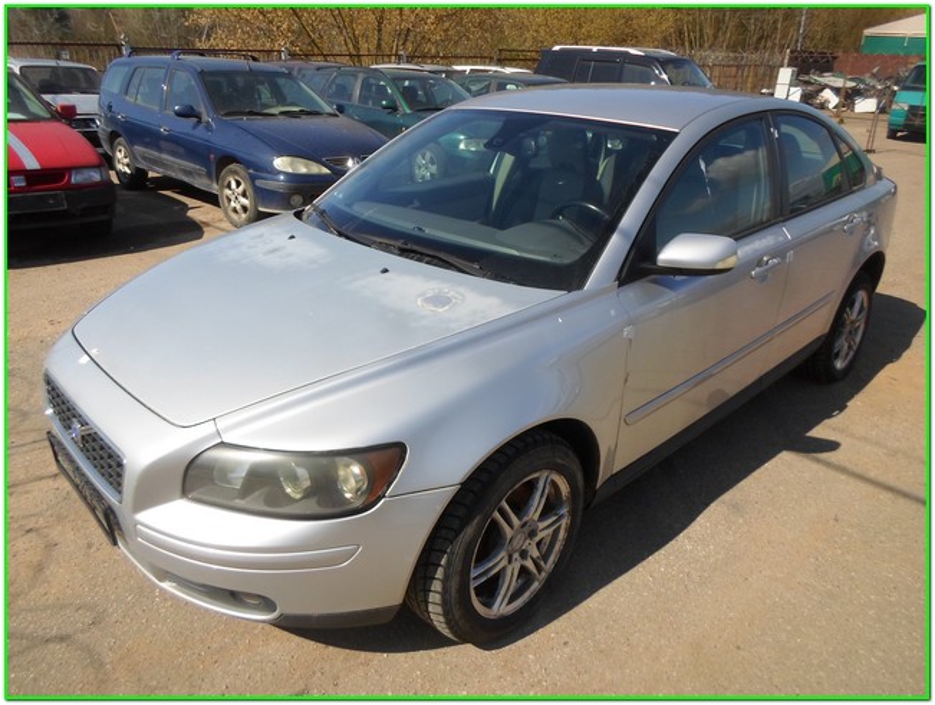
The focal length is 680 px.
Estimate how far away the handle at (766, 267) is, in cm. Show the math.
Opposite edges: (776, 256), (754, 278)
Actual size: about 11.4 cm
Size in pixels = sqrt((776 - 754)^2 + (278 - 256)^2) = 31 px
Depth = focal length * actual size / size in pixels = 680 * 11.4 / 31 = 250.1 cm
